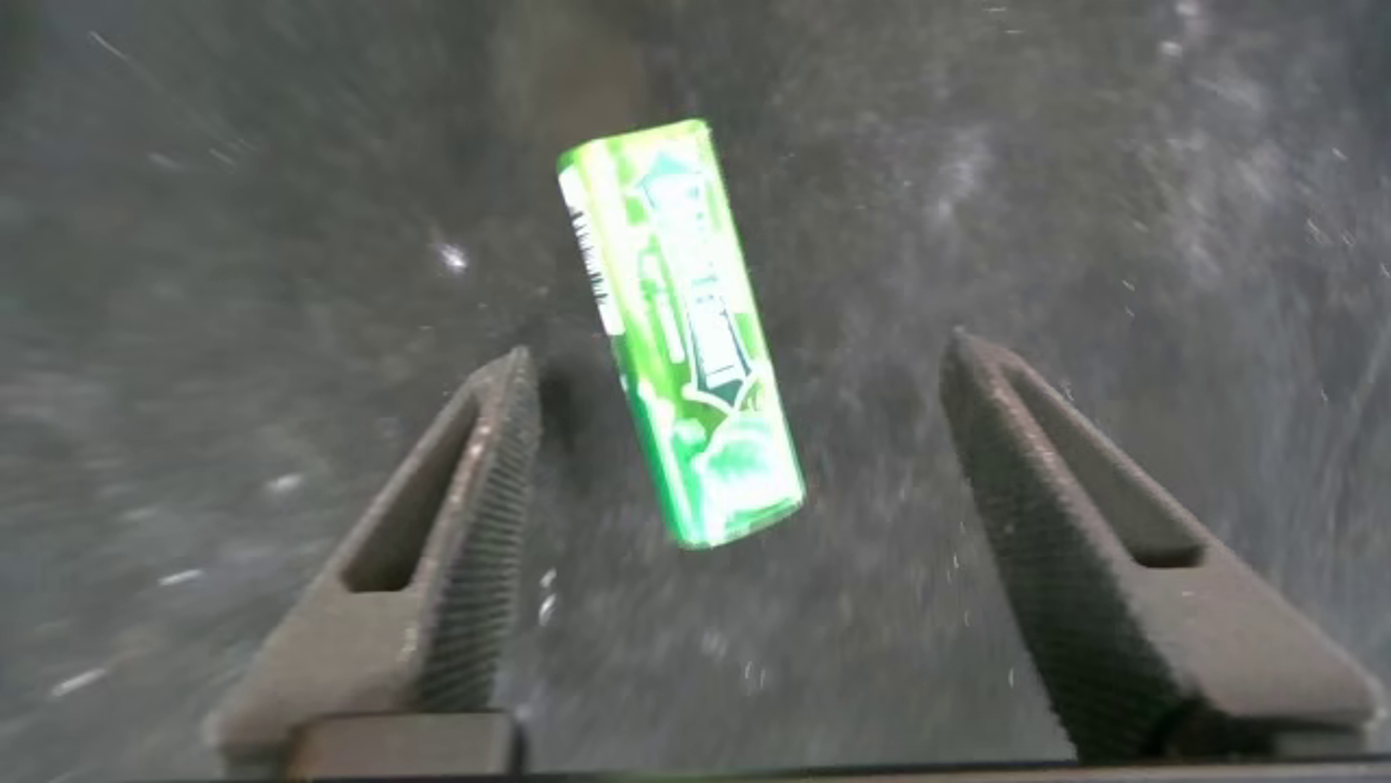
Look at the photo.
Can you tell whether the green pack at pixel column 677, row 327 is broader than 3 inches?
No.

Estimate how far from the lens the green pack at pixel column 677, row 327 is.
13.7 centimetres.

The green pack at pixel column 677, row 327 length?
8.3 centimetres.

